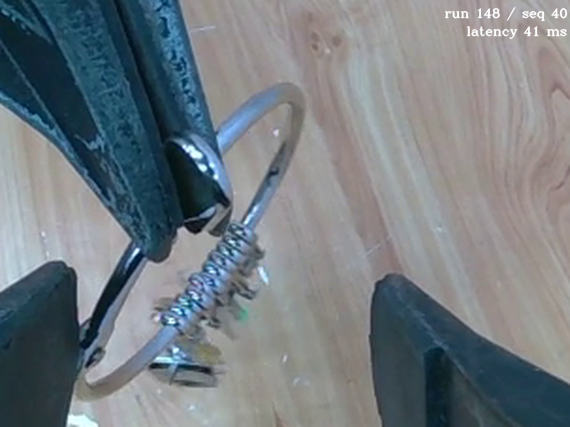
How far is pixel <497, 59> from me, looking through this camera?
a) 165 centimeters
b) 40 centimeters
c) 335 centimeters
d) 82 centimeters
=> b
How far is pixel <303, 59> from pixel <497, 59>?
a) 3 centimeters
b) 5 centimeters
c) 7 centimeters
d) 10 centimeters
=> d
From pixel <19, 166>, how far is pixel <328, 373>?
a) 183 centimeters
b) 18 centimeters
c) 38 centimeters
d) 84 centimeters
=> b
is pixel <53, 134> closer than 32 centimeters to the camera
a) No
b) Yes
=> b
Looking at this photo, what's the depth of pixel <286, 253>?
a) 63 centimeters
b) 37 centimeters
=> b
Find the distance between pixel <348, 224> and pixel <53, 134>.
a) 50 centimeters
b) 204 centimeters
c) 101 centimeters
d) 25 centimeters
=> d
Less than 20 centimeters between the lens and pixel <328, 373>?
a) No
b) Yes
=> a
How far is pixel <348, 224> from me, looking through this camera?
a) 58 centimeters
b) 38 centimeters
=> b
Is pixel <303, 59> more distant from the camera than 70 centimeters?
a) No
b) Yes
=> a
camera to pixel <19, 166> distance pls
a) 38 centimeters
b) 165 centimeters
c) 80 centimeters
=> a
